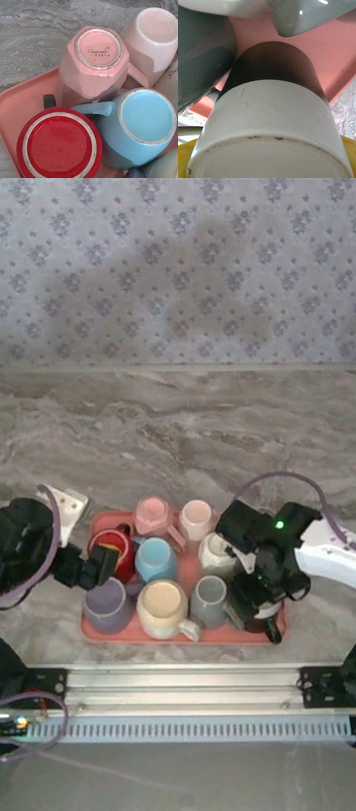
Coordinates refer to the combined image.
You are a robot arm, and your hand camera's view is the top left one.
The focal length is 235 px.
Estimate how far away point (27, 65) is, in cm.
34.8
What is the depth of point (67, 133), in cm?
22.5
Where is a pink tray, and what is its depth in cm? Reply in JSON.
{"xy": [12, 108], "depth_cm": 31.7}
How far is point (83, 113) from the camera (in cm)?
25.6
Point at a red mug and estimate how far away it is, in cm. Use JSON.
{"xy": [59, 149], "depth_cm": 22.0}
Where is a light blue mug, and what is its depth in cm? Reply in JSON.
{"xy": [143, 122], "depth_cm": 21.7}
